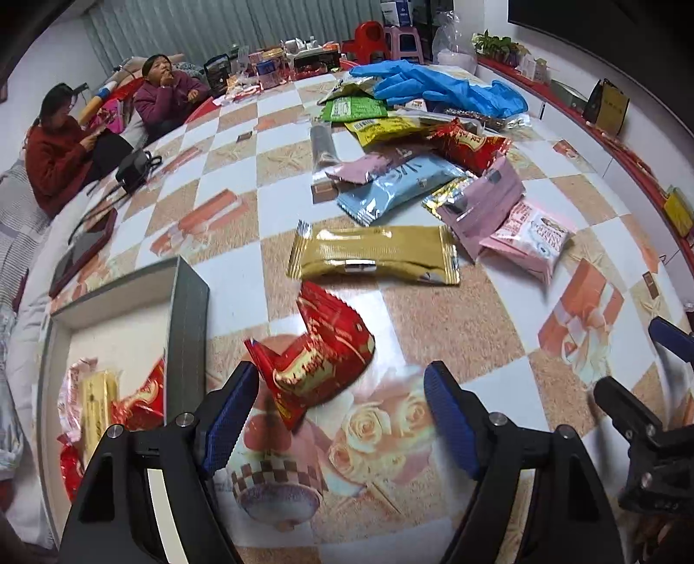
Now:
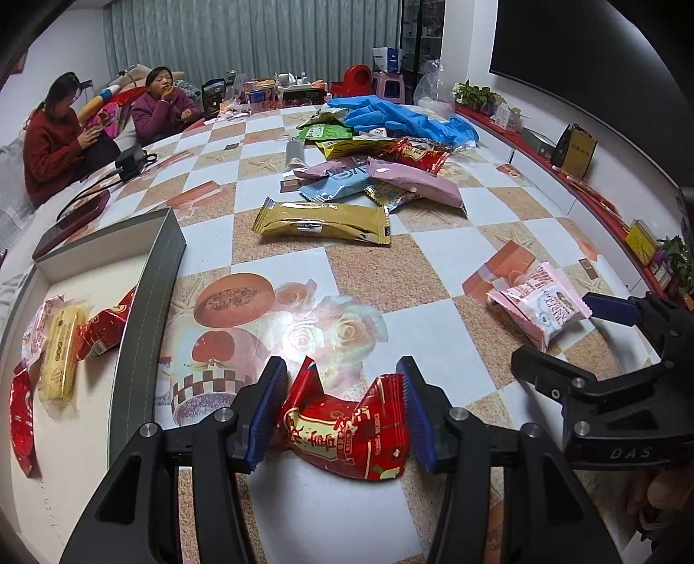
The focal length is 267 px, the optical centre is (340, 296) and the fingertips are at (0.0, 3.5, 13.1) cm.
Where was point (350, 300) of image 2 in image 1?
[418, 371]
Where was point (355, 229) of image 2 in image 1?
[417, 267]
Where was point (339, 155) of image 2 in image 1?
[380, 145]
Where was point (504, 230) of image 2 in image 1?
[575, 243]
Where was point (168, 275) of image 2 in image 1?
[195, 344]
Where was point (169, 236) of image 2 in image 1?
[187, 289]
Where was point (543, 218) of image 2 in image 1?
[609, 218]
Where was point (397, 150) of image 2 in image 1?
[449, 135]
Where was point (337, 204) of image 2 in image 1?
[391, 229]
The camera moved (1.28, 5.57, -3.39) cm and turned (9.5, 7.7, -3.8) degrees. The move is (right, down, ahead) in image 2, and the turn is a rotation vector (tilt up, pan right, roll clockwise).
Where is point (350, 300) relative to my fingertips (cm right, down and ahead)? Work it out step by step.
In image 1: (418, 371)
Lens distortion: small
Corrected for the turn = (418, 371) rotated by (-9.5, -7.7, 3.8) degrees = (377, 423)
Disparity in y = 423 − 300 = 123 px
Pixels from centre = 423 − 296 = 127 px
Depth = (focal length × move down − pixels from centre × move ahead) ÷ disparity = (267 × 5.57 − 127 × (-3.39)) ÷ 123 = (1487.19 − (-430.53)) ÷ 123 = 1917.72 ÷ 123 = 15.6 cm
Right of the camera = (x − centre x) × depth ÷ focal length = (350 − 340) × 15.6 ÷ 267 = 0.6 cm
Down from the camera = (y − centre y) × depth ÷ focal length = (300 − 296) × 15.6 ÷ 267 = 0.2 cm
From the fingertips = (right, down, depth) − fingertips = (0.6, 0.2, 15.6) − (0.0, 3.5, 13.1) = (0.6, -3.3, 2.5) cm
Is that point where the fingertips would close? no
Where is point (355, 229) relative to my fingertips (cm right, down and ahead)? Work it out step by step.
In image 1: (417, 267)
Lens distortion: small
Corrected for the turn = (417, 267) rotated by (-9.5, -7.7, 3.8) degrees = (379, 315)
Disparity in y = 315 − 229 = 86 px
Pixels from centre = 315 − 296 = 19 px
Depth = (focal length × move down − pixels from centre × move ahead) ÷ disparity = (267 × 5.57 − 19 × (-3.39)) ÷ 86 = (1487.19 − (-64.41)) ÷ 86 = 1551.6 ÷ 86 = 18.0 cm
Right of the camera = (x − centre x) × depth ÷ focal length = (355 − 340) × 18.0 ÷ 267 = 1.0 cm
Down from the camera = (y − centre y) × depth ÷ focal length = (229 − 296) × 18.0 ÷ 267 = -4.5 cm
From the fingertips = (right, down, depth) − fingertips = (1.0, -4.5, 18.0) − (0.0, 3.5, 13.1) = (1.0, -8.0, 4.9) cm
Is that point where the fingertips would close? no
